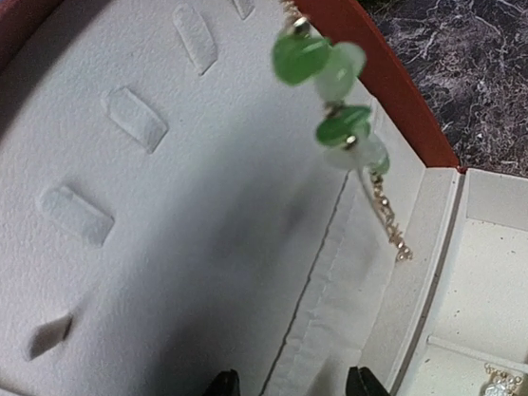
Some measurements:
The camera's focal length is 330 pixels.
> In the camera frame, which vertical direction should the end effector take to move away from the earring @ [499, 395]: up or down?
Up.
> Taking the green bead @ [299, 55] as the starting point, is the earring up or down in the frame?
Down.
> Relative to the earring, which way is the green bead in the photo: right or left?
Left.
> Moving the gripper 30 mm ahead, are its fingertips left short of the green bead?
Yes.
